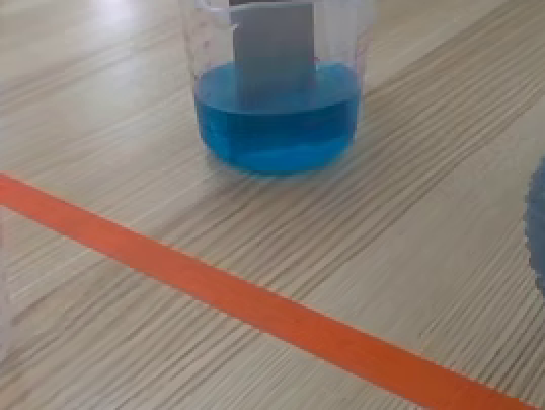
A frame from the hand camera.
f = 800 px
**Question:** closer to camera: point 460,297 or point 495,21?
**Answer:** point 460,297

**Question:** depth from camera for point 136,303
Answer in mm.
**Answer:** 294 millimetres

**Question:** What's the straight distance from point 460,297 over to point 189,43 in mm?
**Answer:** 161 millimetres

**Question:** For this image, is the camera closer to point 189,43 or not, when compared with point 163,279? (yes/no)
**Answer:** no

**Question:** From the viewpoint of this shot, is point 195,301 under 200 millimetres away? (yes/no)
**Answer:** no

